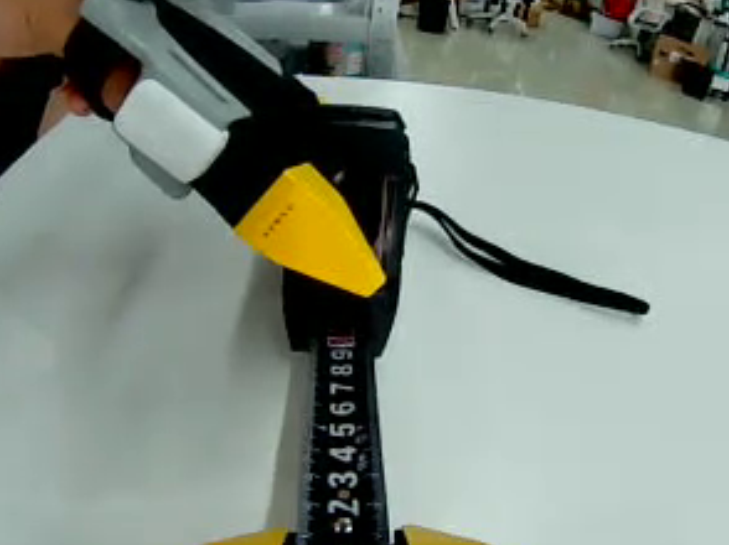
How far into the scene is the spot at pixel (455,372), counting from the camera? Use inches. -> ~8.4 in
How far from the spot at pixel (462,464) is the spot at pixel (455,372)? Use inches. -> ~1.8 in
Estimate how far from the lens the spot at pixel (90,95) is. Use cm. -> ~15.7 cm
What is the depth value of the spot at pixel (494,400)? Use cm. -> ~20.4 cm
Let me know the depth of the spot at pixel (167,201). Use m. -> ~0.299 m
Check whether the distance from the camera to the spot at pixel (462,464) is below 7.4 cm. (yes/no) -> no
